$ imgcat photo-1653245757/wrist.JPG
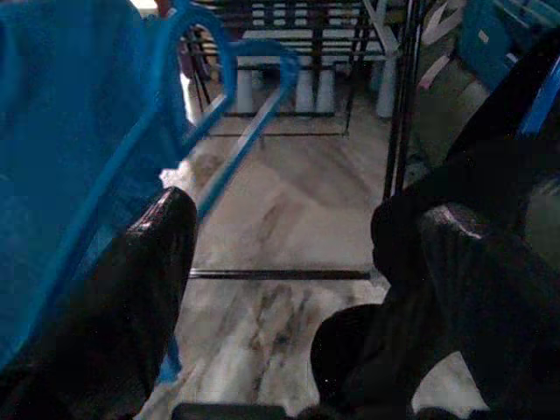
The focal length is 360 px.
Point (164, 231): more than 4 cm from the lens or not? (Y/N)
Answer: Y
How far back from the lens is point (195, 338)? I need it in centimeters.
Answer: Point (195, 338) sits 83.3 cm from the camera.
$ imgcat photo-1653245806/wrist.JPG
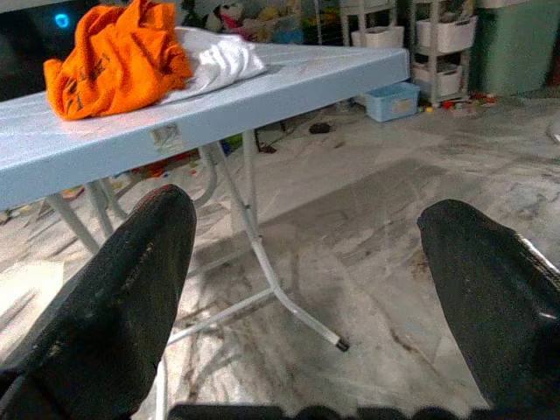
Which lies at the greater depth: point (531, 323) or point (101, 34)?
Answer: Ranking point (531, 323) and point (101, 34) by depth, the farther comes out as point (101, 34).
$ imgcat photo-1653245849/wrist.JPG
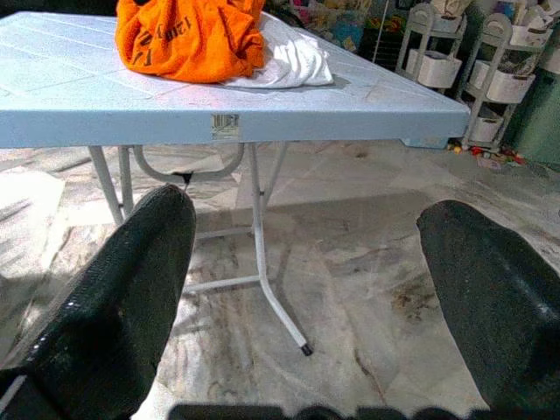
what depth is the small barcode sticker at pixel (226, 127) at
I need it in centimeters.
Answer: The camera is separated from the small barcode sticker at pixel (226, 127) by 41.7 cm.
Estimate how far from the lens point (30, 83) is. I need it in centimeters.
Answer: In camera coordinates, point (30, 83) has a depth of 43.6 cm.
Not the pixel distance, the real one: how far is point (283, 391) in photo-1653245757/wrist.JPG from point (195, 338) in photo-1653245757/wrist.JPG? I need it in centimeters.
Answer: The straight-line distance between point (283, 391) in photo-1653245757/wrist.JPG and point (195, 338) in photo-1653245757/wrist.JPG is 23.6 cm.
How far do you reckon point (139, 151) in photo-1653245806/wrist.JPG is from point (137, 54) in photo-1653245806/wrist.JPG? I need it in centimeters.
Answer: Point (137, 54) in photo-1653245806/wrist.JPG lies at a distance from point (139, 151) in photo-1653245806/wrist.JPG of about 15.0 cm.
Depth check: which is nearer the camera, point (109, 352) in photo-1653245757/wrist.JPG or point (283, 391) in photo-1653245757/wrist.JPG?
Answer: Between point (109, 352) in photo-1653245757/wrist.JPG and point (283, 391) in photo-1653245757/wrist.JPG, the one that comes first in depth is point (109, 352) in photo-1653245757/wrist.JPG.
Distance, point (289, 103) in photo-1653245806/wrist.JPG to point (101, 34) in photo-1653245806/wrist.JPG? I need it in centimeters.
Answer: A straight line from point (289, 103) in photo-1653245806/wrist.JPG to point (101, 34) in photo-1653245806/wrist.JPG would be 27.8 cm long.
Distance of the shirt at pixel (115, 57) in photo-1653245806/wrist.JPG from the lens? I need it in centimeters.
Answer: The camera sees the shirt at pixel (115, 57) in photo-1653245806/wrist.JPG at a depth of 47.5 cm.
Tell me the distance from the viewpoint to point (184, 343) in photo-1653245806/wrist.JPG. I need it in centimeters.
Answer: Relative to the camera, point (184, 343) in photo-1653245806/wrist.JPG sits at a depth of 105.8 cm.
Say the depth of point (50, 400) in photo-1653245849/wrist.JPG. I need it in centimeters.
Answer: Point (50, 400) in photo-1653245849/wrist.JPG lies at roughly 5.2 cm from the camera.
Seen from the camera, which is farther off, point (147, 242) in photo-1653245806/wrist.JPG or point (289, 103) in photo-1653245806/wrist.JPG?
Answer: As for point (147, 242) in photo-1653245806/wrist.JPG and point (289, 103) in photo-1653245806/wrist.JPG, the farther away is point (289, 103) in photo-1653245806/wrist.JPG.
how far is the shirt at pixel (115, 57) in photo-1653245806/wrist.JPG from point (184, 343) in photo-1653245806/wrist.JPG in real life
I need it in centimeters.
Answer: The 3D distance between point (184, 343) in photo-1653245806/wrist.JPG and the shirt at pixel (115, 57) in photo-1653245806/wrist.JPG comes to 84.3 cm.
